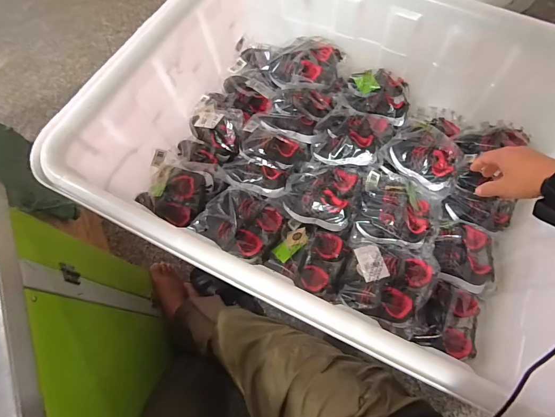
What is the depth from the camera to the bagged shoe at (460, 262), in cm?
71.7
